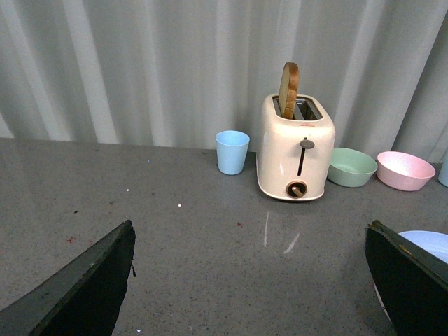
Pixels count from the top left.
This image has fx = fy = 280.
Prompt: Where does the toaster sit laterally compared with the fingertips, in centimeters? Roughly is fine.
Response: Should be 12 centimetres to the right.

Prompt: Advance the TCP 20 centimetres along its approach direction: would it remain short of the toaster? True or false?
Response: true

